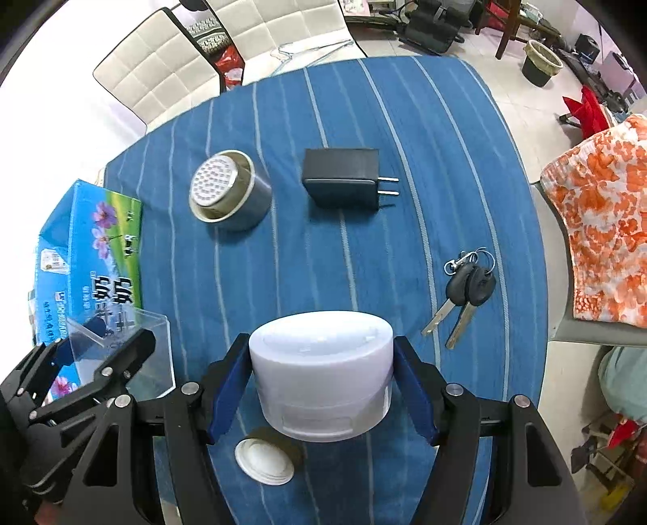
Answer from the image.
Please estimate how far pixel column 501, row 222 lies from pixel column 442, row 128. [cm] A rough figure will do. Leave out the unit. 11
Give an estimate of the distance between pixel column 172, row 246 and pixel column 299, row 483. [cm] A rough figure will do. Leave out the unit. 31
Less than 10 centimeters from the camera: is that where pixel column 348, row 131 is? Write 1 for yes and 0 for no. 0
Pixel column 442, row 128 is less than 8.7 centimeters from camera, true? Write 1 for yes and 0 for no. 0
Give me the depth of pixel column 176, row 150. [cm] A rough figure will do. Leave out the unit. 26
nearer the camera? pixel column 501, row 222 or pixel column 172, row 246 pixel column 501, row 222
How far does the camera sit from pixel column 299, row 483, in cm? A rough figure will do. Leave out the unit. 20
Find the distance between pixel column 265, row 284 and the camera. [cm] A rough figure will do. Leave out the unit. 22
